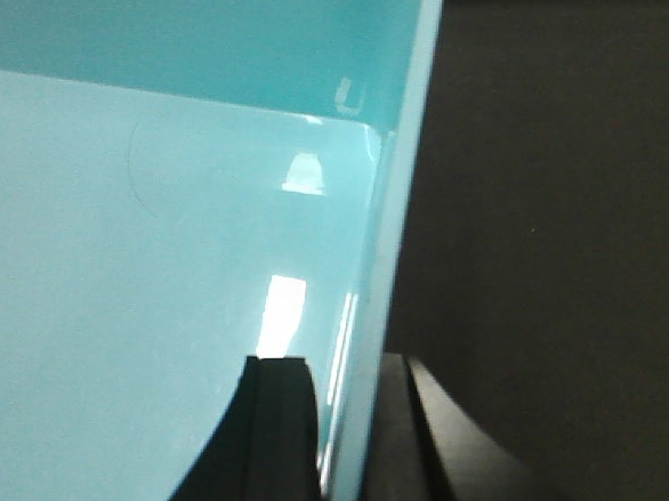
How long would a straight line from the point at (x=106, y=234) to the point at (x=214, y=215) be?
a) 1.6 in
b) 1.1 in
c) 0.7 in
a)
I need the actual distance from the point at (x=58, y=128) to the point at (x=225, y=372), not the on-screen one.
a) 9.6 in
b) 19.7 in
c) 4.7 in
c)
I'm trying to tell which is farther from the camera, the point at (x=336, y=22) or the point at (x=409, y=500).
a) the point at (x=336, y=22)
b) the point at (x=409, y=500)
a)
